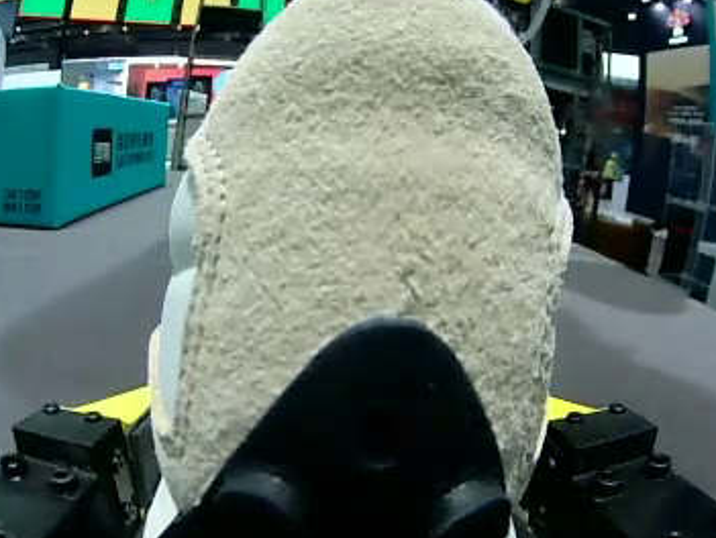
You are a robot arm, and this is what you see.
Quick one: the spot at pixel (x=688, y=96) or the spot at pixel (x=627, y=145), which is farther out from the camera? Use a full sentence.

Of the spot at pixel (x=627, y=145) and the spot at pixel (x=688, y=96), the one farther from the camera is the spot at pixel (x=627, y=145).

Length of the straight line joining the spot at pixel (x=627, y=145) and the spot at pixel (x=578, y=461) (feet)? Use a full sentence.

A straight line from the spot at pixel (x=627, y=145) to the spot at pixel (x=578, y=461) would be 15.3 ft long.

Looking at this photo, what's the depth of the spot at pixel (x=578, y=461) (feet)? Use a full sentence.

The z-distance from the camera to the spot at pixel (x=578, y=461) is 0.2 ft.

How far from the camera would you say the spot at pixel (x=623, y=157) is (feet)? Use a full sentence.

The spot at pixel (x=623, y=157) is at a depth of 12.1 ft.

